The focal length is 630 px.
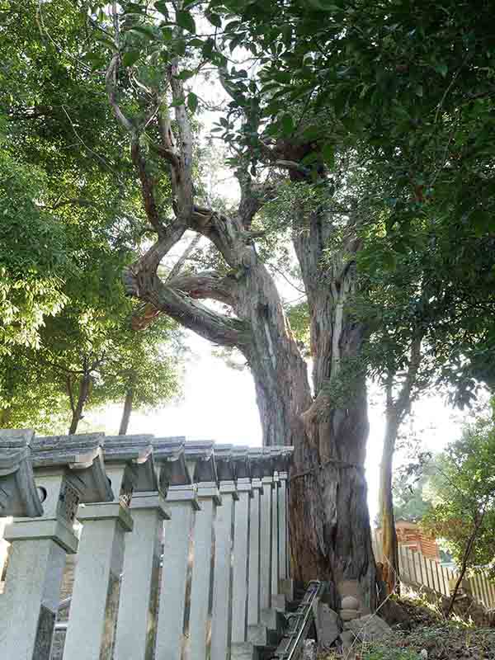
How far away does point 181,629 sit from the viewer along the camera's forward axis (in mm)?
2129

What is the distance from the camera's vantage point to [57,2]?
7.46m

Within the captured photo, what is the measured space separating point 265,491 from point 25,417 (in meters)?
9.49

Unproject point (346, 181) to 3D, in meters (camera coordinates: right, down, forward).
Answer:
(0.89, -1.33, 5.67)

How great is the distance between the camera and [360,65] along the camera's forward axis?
226cm

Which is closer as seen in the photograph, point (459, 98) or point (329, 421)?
point (459, 98)

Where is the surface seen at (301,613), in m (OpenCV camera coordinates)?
(0.39, 2.03, 4.53)

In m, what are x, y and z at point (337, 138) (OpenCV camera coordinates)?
(0.42, -0.89, 2.95)

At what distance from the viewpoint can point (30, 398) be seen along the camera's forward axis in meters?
11.8

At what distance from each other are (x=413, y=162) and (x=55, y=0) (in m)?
6.23

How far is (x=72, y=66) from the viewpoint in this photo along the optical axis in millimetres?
7922

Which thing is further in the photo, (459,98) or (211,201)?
(211,201)

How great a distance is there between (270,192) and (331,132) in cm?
621

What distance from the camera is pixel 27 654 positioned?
51.9 inches

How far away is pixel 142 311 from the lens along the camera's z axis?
1020cm

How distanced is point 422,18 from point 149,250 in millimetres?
5897

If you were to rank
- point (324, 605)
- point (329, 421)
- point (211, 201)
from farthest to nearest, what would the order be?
point (211, 201)
point (329, 421)
point (324, 605)

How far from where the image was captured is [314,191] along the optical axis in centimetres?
570

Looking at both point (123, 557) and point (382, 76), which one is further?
point (382, 76)

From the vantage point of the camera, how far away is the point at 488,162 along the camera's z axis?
11.0 feet

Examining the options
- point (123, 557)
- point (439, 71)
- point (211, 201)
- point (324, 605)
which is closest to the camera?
point (123, 557)

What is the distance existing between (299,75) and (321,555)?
532cm

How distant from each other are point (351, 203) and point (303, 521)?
340 centimetres
